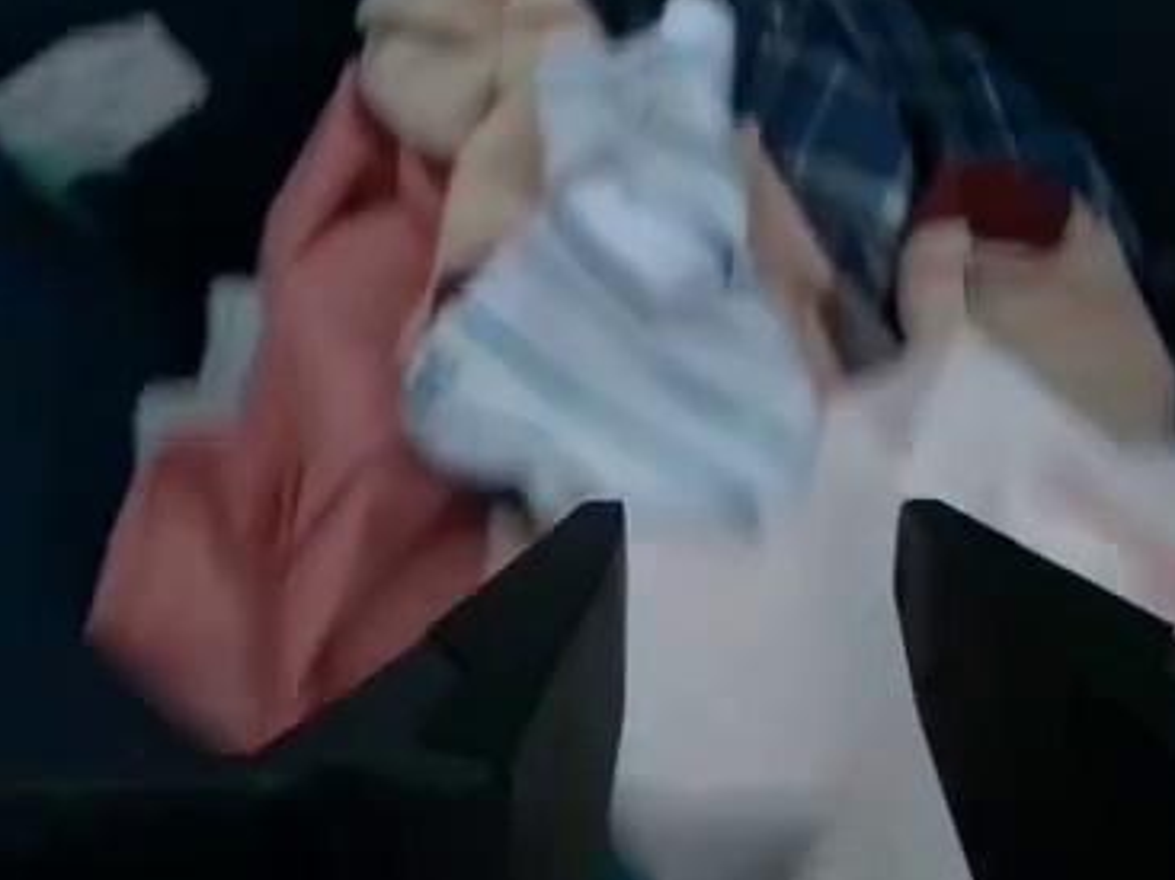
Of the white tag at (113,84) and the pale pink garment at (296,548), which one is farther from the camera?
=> That would be the white tag.
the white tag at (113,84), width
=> roughly 33mm
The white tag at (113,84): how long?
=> Around 51mm, longest side.
